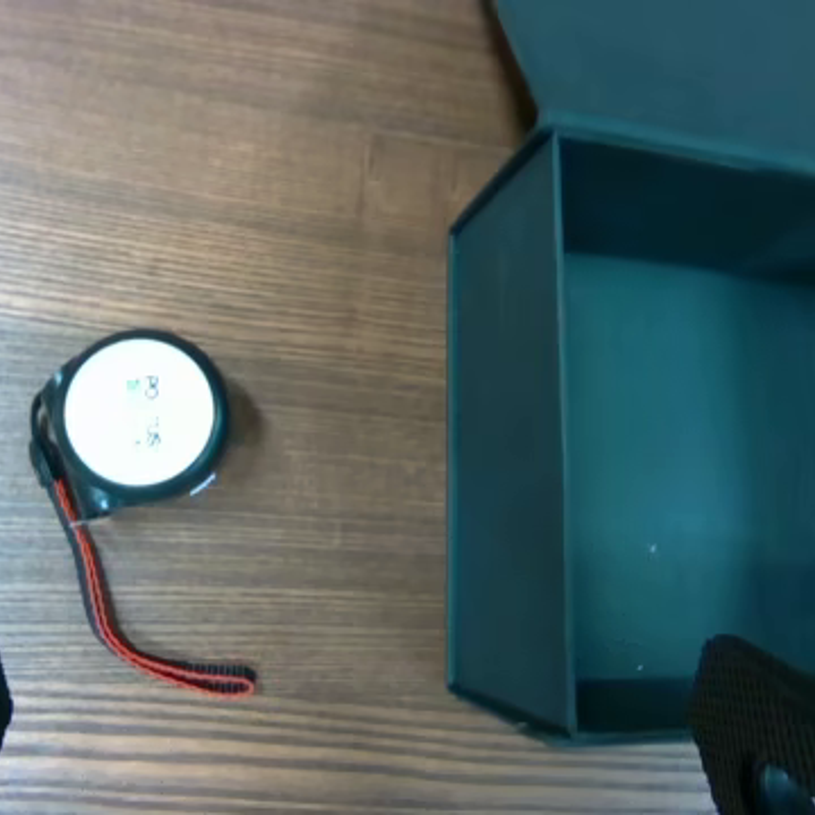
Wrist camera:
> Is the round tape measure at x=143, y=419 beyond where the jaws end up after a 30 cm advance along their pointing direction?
no
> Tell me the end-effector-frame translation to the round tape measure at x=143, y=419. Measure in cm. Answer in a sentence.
The hand-frame displacement from the fingertips to the round tape measure at x=143, y=419 is 6.3 cm left, 2.8 cm down and 12.7 cm forward.
